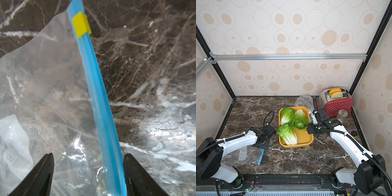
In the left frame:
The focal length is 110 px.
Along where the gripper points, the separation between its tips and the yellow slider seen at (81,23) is 0.049 meters.
